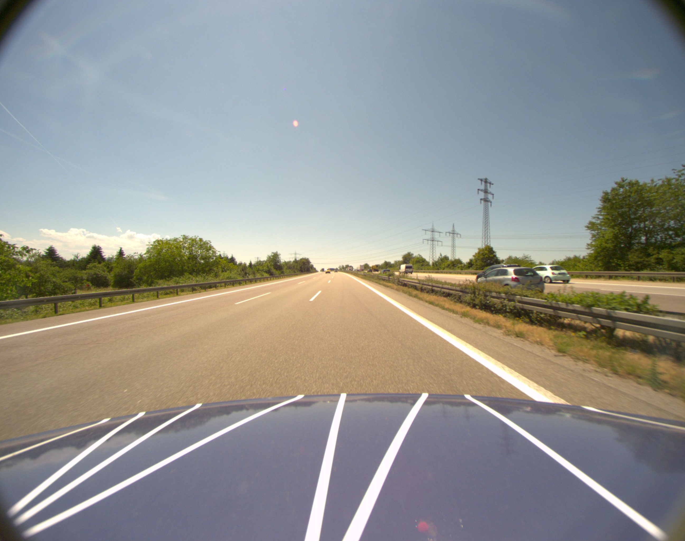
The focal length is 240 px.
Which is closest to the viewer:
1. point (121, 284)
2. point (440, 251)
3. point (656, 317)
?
point (656, 317)

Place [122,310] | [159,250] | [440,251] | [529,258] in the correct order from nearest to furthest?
1. [122,310]
2. [159,250]
3. [440,251]
4. [529,258]

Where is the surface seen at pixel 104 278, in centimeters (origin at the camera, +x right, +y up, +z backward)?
(-5951, -215, -6083)

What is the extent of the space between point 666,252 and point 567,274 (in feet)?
68.0

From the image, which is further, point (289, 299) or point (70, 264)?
point (70, 264)

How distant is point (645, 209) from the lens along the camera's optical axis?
70.9 ft

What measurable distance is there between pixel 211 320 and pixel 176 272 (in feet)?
154

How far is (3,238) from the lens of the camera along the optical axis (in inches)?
485

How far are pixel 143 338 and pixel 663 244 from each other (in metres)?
35.9

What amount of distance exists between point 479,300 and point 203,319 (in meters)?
9.88

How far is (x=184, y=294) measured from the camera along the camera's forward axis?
2007 centimetres

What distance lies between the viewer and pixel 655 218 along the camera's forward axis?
20.4 m

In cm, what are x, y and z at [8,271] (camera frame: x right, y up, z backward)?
(-1678, -6, -1221)

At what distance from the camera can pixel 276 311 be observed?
399 inches

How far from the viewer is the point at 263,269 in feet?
175

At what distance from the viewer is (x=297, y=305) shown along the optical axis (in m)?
11.7

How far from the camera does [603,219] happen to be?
2600cm

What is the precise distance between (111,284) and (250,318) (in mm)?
79162

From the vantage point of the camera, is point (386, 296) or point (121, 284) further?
point (121, 284)

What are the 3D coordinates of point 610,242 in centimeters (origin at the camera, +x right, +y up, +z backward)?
(2590, 269, -2313)

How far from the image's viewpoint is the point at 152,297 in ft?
60.9

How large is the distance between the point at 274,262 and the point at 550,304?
230 ft

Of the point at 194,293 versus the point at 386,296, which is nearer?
the point at 386,296
